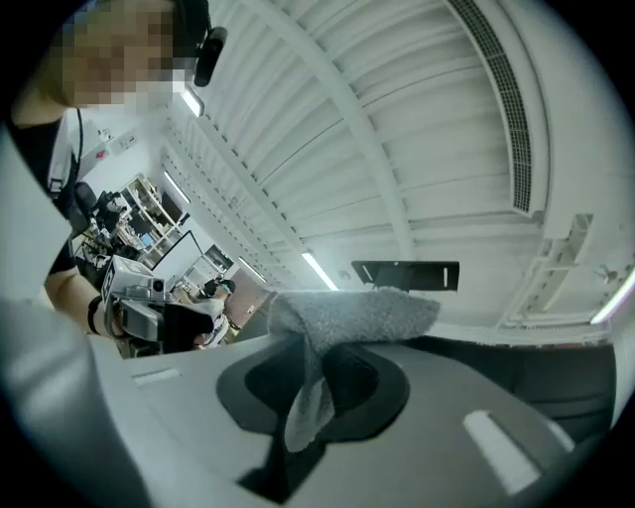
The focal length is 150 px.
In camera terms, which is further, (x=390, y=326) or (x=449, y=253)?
(x=449, y=253)

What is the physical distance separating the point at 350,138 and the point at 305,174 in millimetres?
651

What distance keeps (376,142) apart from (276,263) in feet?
11.303

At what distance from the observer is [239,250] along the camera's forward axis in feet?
14.902

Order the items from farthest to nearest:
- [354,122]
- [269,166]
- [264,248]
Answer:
[264,248], [269,166], [354,122]

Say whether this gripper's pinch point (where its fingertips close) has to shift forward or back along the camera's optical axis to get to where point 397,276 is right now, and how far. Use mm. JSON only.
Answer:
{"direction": "forward", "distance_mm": 178}

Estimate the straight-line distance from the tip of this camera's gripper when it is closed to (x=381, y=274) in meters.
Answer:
0.255

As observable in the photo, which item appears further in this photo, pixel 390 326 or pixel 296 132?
pixel 296 132

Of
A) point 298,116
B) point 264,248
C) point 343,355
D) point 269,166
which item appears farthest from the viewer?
point 264,248

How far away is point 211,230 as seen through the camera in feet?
13.226

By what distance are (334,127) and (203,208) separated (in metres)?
4.539

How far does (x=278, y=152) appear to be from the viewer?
4.855 feet

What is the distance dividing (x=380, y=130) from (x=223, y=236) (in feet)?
15.852

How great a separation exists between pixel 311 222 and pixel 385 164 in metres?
1.287

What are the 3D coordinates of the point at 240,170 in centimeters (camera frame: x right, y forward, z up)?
(-112.6, 187.0, 120.4)

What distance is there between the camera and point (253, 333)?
53.6cm

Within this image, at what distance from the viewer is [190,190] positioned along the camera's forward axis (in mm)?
3478

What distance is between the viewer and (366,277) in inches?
16.91

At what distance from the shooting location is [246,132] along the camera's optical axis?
1439 mm

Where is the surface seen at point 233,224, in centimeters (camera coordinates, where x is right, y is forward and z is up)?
(-198.5, 321.5, 66.5)

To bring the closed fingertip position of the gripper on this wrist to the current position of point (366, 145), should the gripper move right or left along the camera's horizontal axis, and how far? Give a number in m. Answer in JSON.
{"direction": "right", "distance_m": 0.356}

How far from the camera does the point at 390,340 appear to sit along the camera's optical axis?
0.072m

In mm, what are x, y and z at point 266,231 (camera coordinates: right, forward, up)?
(-1073, 2988, 442)

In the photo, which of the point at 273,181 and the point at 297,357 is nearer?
the point at 297,357

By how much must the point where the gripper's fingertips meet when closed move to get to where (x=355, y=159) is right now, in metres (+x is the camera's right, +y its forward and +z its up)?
(0.335, 1.061, 0.876)

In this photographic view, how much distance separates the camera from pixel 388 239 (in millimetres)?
1611

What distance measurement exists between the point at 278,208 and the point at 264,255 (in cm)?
190.2
